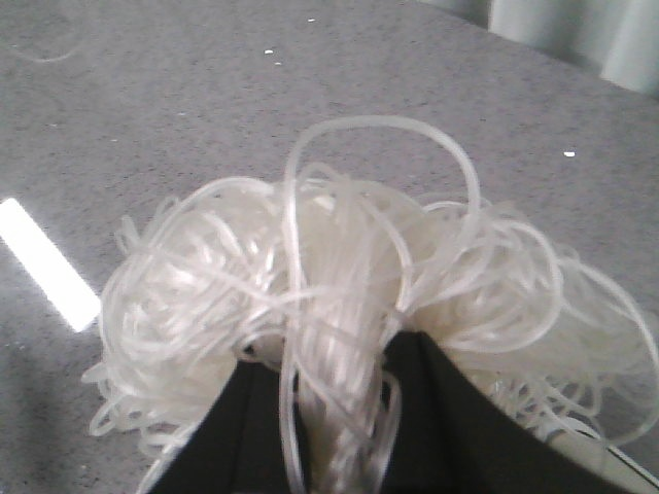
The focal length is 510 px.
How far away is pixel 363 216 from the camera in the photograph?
119 millimetres

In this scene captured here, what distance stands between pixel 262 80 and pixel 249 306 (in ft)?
1.642

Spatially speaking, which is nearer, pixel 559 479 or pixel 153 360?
pixel 559 479

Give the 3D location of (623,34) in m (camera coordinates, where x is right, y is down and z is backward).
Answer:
(0.268, -0.181, -0.462)

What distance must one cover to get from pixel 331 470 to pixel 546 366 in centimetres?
8.2

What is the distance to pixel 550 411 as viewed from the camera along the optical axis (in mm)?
324

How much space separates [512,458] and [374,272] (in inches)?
2.02

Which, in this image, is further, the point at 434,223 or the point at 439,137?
the point at 439,137

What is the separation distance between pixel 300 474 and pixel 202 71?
1.923ft

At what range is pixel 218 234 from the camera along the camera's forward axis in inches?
5.01

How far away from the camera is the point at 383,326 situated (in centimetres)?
10.8

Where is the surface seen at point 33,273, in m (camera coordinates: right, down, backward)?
(-0.276, 0.036, -0.483)

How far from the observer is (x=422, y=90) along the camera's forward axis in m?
0.530

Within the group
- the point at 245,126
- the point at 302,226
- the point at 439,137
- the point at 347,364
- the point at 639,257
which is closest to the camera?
the point at 347,364

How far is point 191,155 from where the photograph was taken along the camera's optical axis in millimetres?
533

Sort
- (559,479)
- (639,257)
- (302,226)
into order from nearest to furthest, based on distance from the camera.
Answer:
(559,479), (302,226), (639,257)

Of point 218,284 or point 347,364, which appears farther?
point 218,284

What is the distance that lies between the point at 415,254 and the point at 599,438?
0.290 metres

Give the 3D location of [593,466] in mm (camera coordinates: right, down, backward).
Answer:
(157, 136, -300)

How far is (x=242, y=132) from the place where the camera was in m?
0.539

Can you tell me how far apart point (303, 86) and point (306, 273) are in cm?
47.9

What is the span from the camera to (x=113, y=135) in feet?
1.856

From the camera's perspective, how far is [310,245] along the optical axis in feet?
0.386
